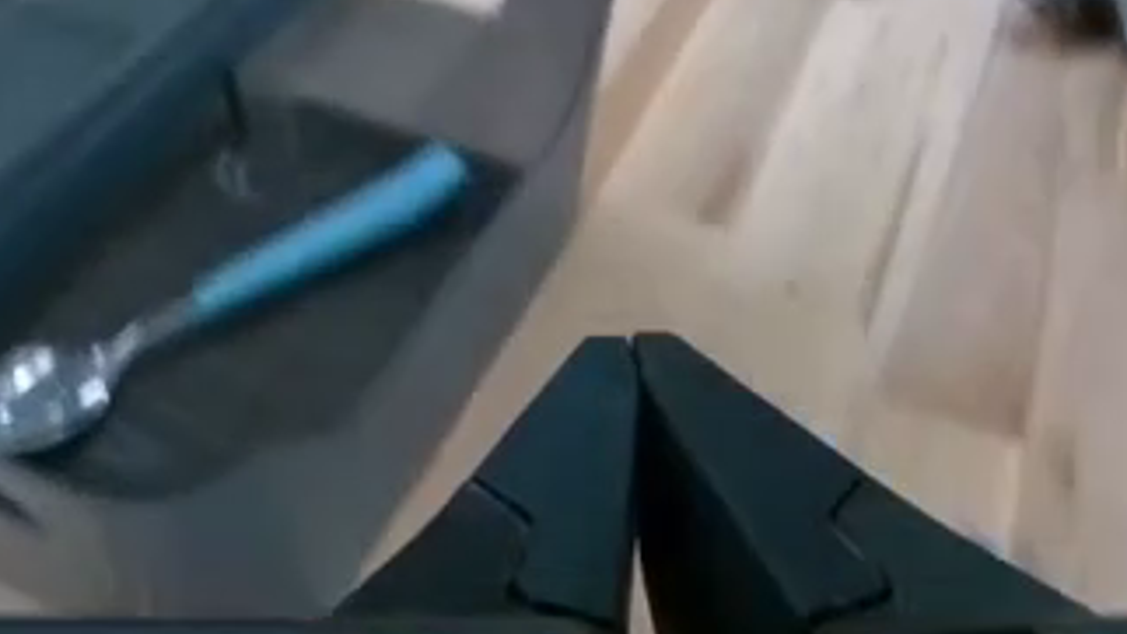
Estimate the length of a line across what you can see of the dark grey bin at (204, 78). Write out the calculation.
Real size ≈ 16.1 cm
Edges: (15, 3), (443, 431)
Size in pixels = √((443 − 15)² + (431 − 3)²) = 605 px
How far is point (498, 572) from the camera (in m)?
0.062
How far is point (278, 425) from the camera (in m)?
0.288
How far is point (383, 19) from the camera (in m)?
0.380
